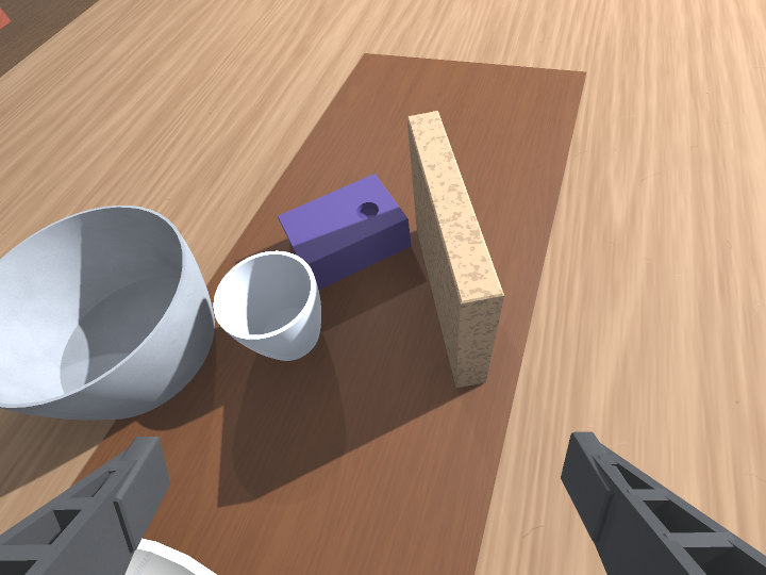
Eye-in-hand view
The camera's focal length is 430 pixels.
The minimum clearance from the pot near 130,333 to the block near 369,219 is 60 millimetres.
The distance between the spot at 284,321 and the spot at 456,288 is 151 millimetres.
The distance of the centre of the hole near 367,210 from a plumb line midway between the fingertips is 186 millimetres.
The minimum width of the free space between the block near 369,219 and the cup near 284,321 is 7 millimetres.
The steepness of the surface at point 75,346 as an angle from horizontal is 0°.
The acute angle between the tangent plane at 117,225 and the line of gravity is 7°.
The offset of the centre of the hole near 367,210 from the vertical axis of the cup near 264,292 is 95 millimetres.
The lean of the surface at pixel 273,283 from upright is 11°.
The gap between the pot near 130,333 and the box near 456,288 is 139 millimetres.
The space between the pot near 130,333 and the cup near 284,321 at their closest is 13 millimetres.
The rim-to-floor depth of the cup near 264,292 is 49 millimetres.
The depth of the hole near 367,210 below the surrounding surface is 7 millimetres.
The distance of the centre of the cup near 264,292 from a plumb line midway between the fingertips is 130 millimetres.
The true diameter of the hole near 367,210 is 16 millimetres.
